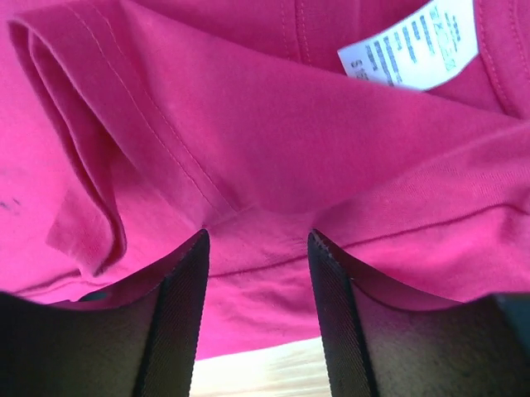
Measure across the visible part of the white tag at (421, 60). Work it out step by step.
Actual span ~ 2.4 cm
Edge pixels: (401, 21), (435, 85)
Apparent span = sqrt((435 - 401)**2 + (85 - 21)**2) = 72 px
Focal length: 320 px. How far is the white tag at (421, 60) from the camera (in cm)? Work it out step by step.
Depth = focal length * actual span / apparent span = 320 * 2.4 / 72 = 10.7 cm
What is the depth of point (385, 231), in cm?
14.3
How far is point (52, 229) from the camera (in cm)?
14.5
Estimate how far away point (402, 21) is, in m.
0.099
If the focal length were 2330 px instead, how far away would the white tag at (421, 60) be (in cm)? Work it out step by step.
Depth = focal length * actual span / apparent span = 2330 * 2.4 / 72 = 77.7 cm
